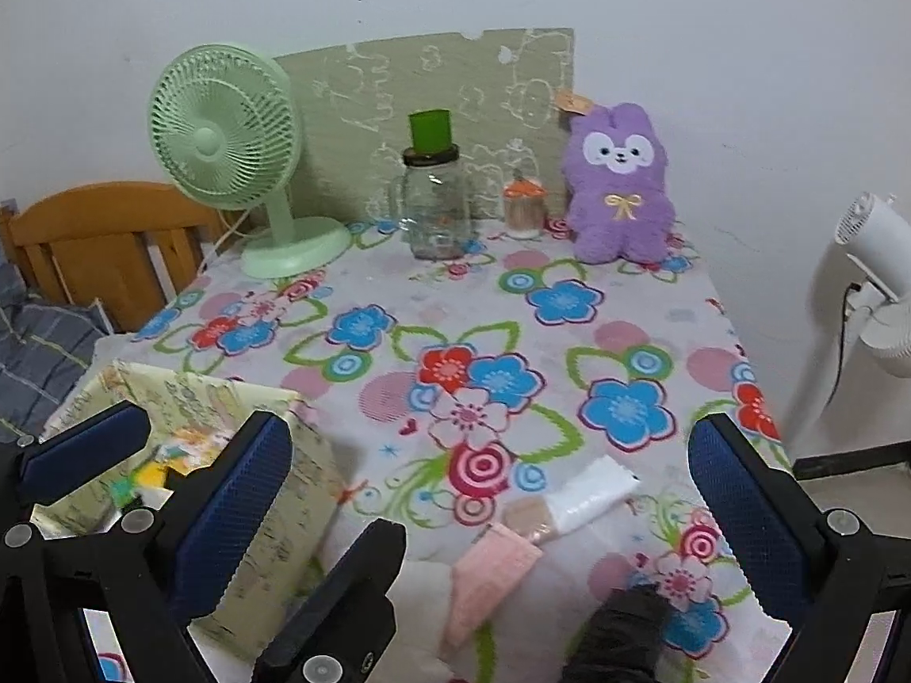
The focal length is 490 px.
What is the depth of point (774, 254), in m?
0.722
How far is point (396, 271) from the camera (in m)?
0.618
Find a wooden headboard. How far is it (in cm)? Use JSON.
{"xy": [97, 244], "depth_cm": 83.9}
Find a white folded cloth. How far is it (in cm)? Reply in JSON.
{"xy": [418, 600], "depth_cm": 22.0}
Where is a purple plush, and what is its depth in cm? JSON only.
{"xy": [620, 188], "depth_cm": 57.8}
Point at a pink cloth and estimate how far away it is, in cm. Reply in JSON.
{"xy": [493, 577], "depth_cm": 25.2}
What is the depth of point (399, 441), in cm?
36.8
